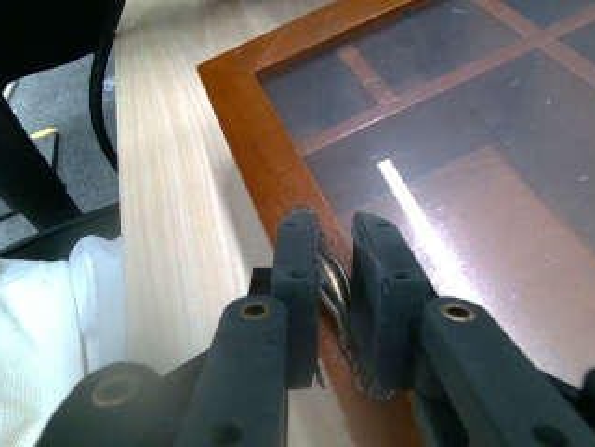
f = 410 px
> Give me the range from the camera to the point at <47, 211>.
44.4 cm
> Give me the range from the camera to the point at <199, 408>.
5.1 cm
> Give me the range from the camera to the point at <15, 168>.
39.7 cm
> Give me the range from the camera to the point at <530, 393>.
5.3 cm
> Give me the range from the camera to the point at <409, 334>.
7.9 cm
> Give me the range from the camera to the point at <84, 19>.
114.4 cm
